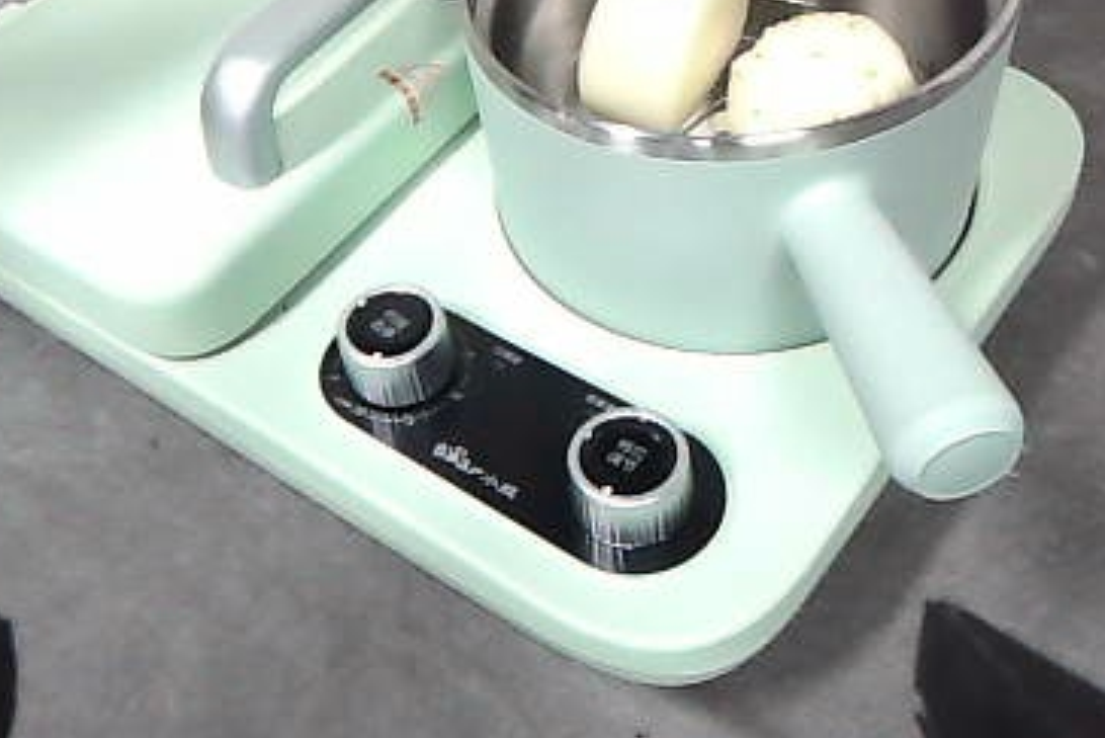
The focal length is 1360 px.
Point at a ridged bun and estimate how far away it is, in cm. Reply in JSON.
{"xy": [827, 68], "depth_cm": 38.5}
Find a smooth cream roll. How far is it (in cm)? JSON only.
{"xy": [660, 47], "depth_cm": 40.2}
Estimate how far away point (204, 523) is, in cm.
45.6
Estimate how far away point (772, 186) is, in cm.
35.0
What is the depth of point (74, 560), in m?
0.45
